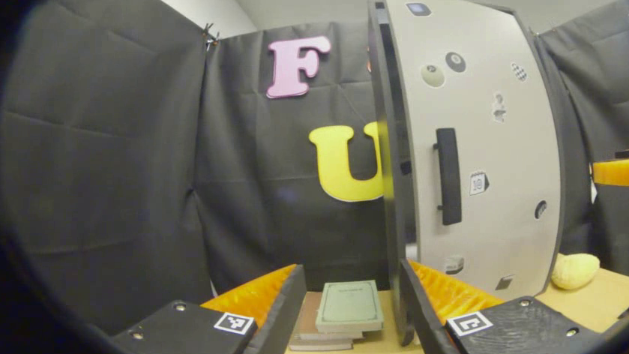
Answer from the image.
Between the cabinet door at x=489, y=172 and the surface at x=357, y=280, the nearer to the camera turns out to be the cabinet door at x=489, y=172.
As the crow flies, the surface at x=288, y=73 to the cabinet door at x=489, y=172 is 93 cm.
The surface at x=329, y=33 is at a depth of 97 cm.
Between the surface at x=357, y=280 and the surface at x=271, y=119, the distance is 81 cm.
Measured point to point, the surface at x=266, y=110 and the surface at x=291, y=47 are 38 cm apart.
